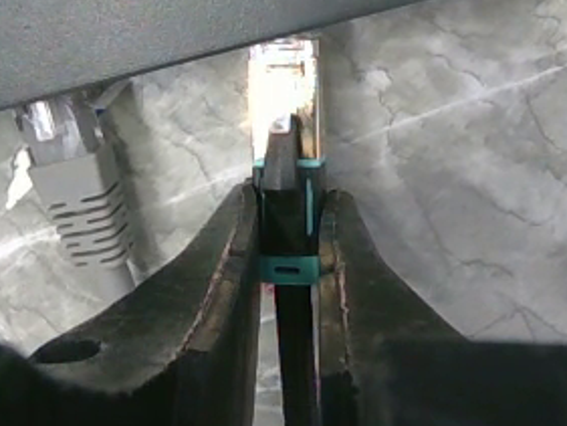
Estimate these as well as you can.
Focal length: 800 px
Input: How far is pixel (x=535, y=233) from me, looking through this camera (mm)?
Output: 152 mm
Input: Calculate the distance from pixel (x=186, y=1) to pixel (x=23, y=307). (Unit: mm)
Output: 82 mm
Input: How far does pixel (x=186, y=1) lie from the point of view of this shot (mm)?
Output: 119 mm
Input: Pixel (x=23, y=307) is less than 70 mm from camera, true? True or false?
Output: false
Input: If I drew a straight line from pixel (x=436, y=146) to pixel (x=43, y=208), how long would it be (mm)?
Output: 79 mm
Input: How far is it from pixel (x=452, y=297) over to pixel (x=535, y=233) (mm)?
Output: 21 mm
